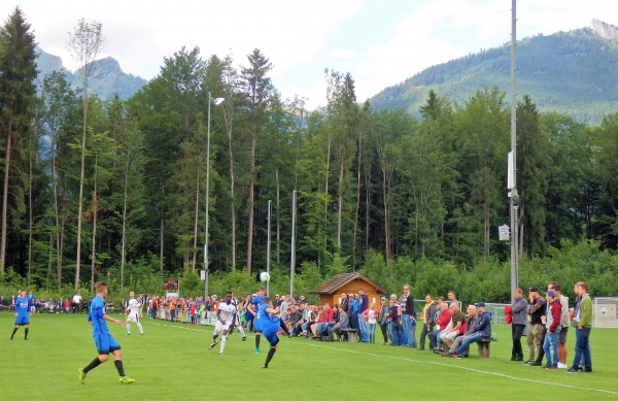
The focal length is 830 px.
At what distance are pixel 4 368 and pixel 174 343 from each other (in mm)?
10238

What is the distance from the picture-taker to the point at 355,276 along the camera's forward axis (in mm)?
46094

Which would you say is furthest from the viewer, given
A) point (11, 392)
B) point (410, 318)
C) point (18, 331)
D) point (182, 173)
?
point (182, 173)

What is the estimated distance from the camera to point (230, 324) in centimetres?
2581

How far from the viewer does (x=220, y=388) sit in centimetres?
1522

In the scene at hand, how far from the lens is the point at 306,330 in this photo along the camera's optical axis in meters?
35.5

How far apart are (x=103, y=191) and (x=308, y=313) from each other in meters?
48.5

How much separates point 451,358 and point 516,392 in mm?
8271

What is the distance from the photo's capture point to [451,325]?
24.2 m

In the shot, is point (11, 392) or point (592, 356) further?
point (592, 356)

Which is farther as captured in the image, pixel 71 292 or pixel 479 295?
pixel 71 292

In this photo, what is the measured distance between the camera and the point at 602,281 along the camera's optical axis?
52531 millimetres

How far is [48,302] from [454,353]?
4987 cm

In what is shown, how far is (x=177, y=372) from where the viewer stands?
59.7ft

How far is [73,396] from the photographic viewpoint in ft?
45.9

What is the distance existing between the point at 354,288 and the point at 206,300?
9026 millimetres

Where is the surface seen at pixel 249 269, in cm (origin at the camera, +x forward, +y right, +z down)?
(7919, -562, 655)

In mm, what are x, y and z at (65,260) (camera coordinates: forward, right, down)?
(76438, -22329, 5476)

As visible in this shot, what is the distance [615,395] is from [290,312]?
24028 millimetres

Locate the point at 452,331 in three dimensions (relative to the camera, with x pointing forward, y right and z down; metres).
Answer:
(23.98, 4.13, 3.76)

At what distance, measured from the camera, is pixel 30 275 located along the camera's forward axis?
7319 cm

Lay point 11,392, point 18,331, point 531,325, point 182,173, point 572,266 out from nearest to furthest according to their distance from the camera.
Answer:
point 11,392 → point 531,325 → point 18,331 → point 572,266 → point 182,173

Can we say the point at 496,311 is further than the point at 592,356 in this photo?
Yes
